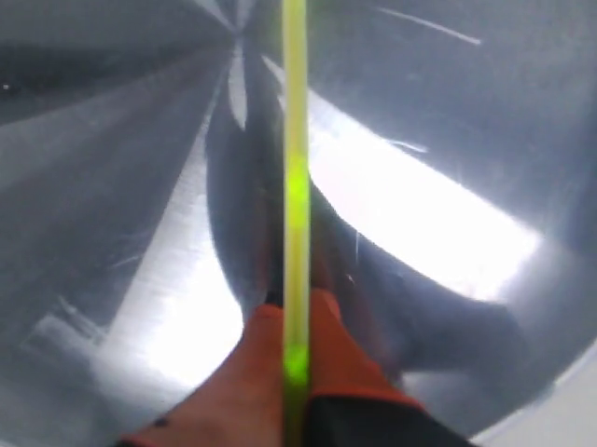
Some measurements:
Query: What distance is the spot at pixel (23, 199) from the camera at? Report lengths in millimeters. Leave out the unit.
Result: 137
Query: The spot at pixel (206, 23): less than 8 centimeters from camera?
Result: No.
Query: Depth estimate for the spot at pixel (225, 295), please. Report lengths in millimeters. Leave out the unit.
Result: 138
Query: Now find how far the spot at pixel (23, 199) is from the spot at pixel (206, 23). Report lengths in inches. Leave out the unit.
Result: 2.9
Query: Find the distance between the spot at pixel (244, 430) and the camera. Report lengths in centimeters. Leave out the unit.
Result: 6.1
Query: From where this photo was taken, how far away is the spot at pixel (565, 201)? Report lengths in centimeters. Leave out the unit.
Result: 13.4
